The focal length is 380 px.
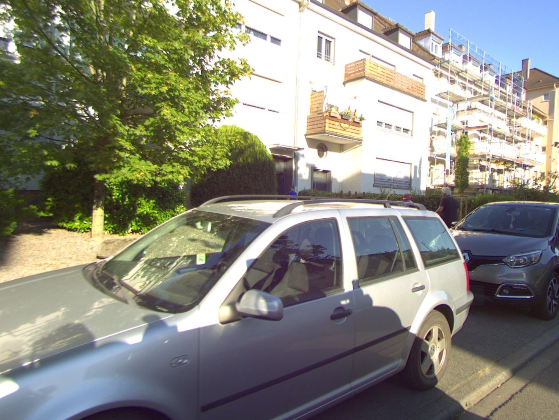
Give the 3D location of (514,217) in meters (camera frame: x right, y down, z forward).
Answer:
(3.95, 0.13, 6.22)

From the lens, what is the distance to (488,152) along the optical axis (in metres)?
25.3

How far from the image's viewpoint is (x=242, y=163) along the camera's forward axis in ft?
41.1

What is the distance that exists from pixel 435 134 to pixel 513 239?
22951mm

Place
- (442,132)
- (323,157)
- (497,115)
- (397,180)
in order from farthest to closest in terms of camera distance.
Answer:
(497,115)
(442,132)
(397,180)
(323,157)

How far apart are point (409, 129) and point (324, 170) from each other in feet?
19.6

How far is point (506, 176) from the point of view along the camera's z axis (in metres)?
30.1

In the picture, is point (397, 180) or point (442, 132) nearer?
point (397, 180)

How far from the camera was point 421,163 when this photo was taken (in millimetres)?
22473

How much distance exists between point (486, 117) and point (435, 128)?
5.70 meters

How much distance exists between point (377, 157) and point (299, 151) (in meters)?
4.61

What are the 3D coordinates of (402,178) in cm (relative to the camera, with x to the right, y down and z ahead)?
(706, -177, 2148)

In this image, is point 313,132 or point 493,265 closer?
point 493,265

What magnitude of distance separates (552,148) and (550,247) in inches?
1728

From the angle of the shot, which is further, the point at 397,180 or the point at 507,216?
the point at 397,180

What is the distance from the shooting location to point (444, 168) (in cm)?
2709

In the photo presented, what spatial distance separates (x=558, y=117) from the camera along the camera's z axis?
39.3m

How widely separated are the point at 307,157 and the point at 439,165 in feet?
44.9

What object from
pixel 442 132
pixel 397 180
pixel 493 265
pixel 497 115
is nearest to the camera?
pixel 493 265

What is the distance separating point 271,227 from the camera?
220 cm

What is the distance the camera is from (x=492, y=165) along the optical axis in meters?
25.7

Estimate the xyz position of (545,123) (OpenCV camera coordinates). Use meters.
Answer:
(26.77, -8.37, 37.19)

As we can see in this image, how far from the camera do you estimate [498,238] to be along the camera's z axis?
5198 mm
